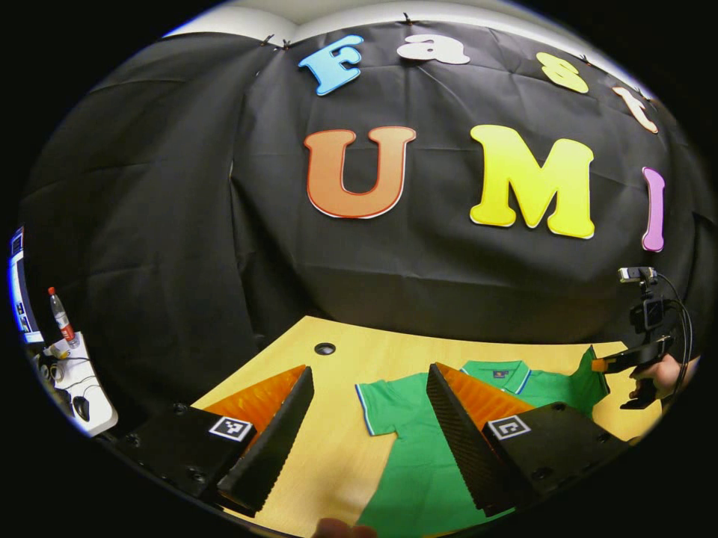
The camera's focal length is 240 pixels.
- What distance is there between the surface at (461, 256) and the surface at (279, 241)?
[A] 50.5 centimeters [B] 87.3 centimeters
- A
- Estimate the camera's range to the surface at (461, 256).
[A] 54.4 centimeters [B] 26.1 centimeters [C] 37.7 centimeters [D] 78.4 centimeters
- A
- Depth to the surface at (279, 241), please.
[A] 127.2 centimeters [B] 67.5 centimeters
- B
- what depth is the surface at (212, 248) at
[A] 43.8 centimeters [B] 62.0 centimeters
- B
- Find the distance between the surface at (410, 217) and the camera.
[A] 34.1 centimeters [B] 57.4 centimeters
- B
